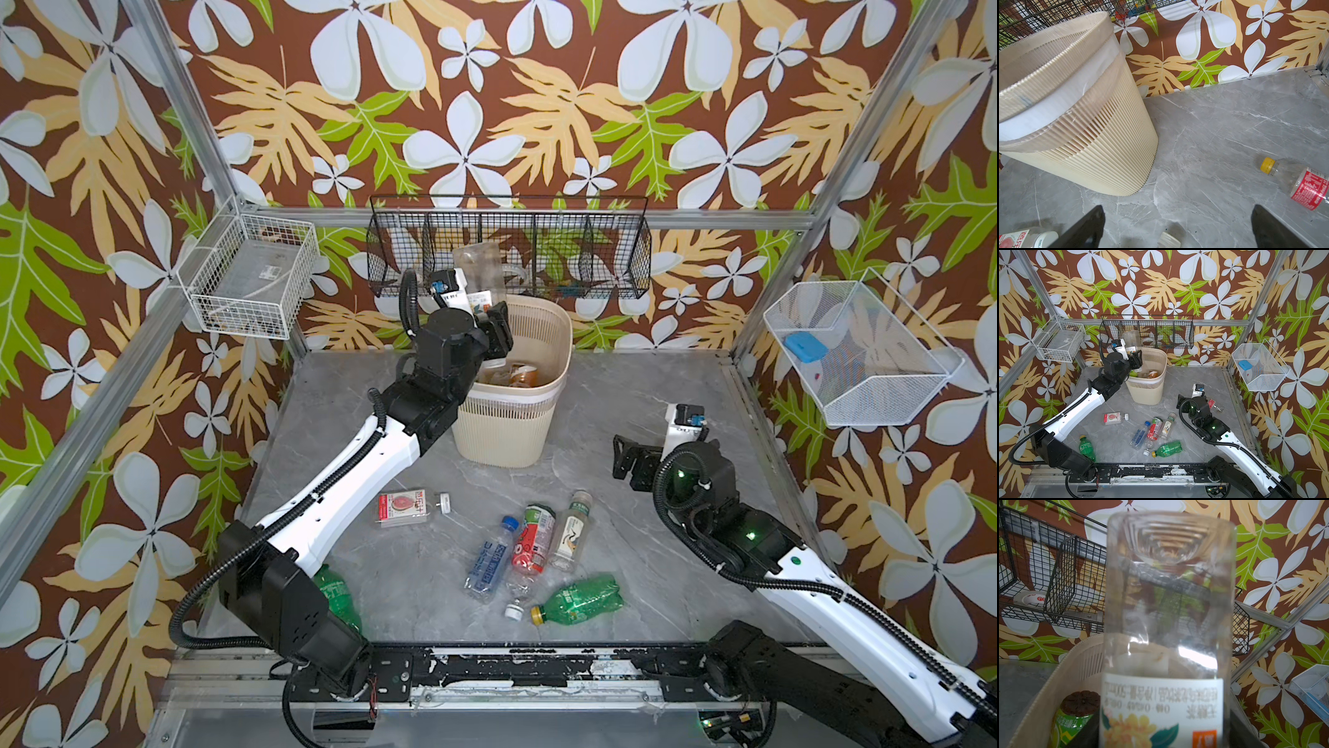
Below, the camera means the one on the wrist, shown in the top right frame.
Distance from the claw tips to the red-labelled bottle @ [1309, 190] is estimated at 25.9 cm.
